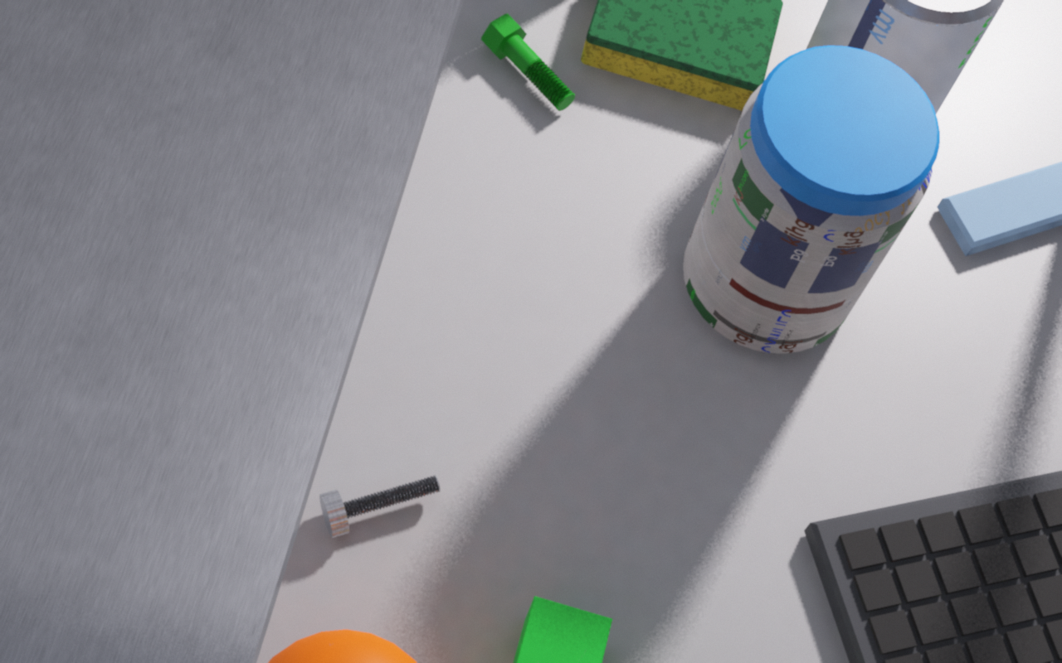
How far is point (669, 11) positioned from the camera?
81.4 cm

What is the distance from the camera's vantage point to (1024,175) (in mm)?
809

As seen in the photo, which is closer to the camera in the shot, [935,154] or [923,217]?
[935,154]

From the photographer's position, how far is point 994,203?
2.621ft

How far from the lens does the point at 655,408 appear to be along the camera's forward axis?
2.418 feet

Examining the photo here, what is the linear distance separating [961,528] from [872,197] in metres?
0.167

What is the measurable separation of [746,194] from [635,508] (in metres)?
0.149

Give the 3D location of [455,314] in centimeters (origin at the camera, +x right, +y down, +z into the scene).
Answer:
(-3.5, -0.8, 74.7)

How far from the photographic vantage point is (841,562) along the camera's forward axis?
698mm

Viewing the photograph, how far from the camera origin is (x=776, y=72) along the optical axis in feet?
2.170

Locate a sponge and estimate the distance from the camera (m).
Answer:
[686, 45], 0.805 m

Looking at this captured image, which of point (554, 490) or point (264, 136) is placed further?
point (264, 136)

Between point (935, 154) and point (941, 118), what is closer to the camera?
point (935, 154)

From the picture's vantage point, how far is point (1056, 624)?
69.4 cm

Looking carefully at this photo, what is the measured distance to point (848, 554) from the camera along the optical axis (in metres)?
0.697

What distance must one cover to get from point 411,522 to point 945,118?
0.356 metres

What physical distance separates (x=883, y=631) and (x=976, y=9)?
0.281 m

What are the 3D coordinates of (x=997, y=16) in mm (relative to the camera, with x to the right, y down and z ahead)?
(252, -170, 871)
